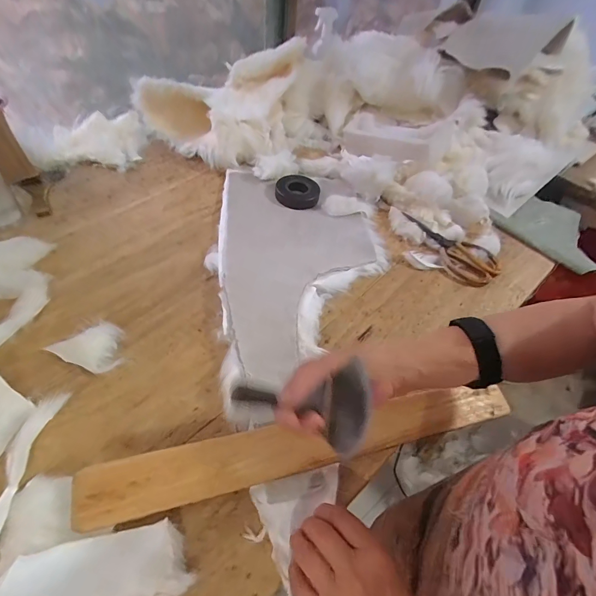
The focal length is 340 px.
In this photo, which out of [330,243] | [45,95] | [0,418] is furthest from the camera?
[45,95]

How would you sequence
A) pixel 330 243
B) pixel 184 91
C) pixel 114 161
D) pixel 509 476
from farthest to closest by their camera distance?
1. pixel 184 91
2. pixel 114 161
3. pixel 330 243
4. pixel 509 476

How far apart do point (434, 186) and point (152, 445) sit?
66.9cm

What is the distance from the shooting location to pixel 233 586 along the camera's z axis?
31.3cm

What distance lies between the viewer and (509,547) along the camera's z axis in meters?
0.237

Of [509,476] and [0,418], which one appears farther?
[0,418]

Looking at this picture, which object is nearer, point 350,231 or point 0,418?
point 0,418

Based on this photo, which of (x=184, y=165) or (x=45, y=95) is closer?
(x=184, y=165)

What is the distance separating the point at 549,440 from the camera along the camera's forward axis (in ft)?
0.841

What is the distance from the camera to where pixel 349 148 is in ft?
2.882

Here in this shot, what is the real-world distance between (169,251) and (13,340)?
9.56 inches

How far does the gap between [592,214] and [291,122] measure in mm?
730

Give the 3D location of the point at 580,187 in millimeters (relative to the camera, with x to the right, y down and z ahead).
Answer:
(639, -250, 778)

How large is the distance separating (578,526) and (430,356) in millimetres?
159

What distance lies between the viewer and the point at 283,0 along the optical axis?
87.5 centimetres

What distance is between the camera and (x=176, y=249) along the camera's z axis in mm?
590

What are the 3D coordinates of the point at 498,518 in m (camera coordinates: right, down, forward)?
(0.149, 0.164, 0.257)

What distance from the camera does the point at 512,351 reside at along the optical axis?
0.331m

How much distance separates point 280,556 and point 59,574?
0.188 meters

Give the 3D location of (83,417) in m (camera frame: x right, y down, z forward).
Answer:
(-0.245, 0.136, 0.393)

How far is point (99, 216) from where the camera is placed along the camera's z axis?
624mm

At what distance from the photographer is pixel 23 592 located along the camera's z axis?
0.282 m

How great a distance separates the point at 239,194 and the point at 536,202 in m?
0.645
